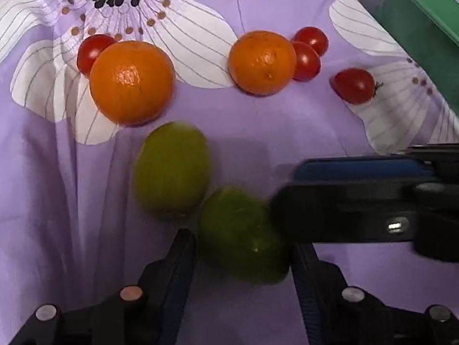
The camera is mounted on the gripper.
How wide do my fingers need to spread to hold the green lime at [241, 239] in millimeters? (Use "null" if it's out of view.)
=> The real-world width of the green lime at [241, 239] is close to 38 millimetres.
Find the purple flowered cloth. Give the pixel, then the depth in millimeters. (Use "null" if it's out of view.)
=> [6, 210], 85 millimetres
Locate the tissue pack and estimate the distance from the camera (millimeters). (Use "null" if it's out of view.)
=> null
